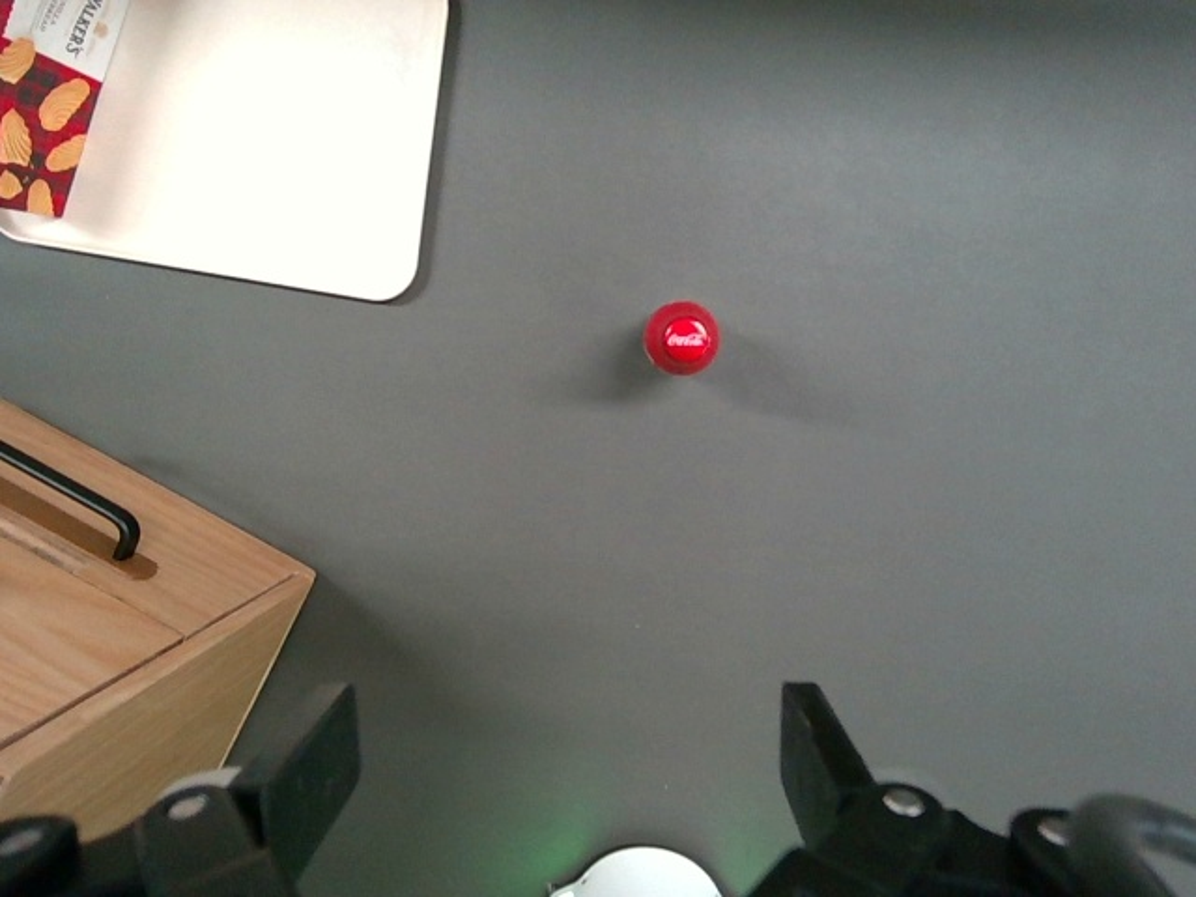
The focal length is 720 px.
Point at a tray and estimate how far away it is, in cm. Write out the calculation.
Position in the image: (258, 141)
Edges: (97, 111), (429, 153)
Size in the image = √((429 − 97)² + (153 − 111)²) = 335 px
Real size ≈ 28.0 cm
Distance = focal length × real size / size in the image = 720 × 28.0 / 335 = 60.2 cm
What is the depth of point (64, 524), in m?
0.520
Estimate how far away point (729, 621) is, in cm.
62.3
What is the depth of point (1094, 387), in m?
0.576
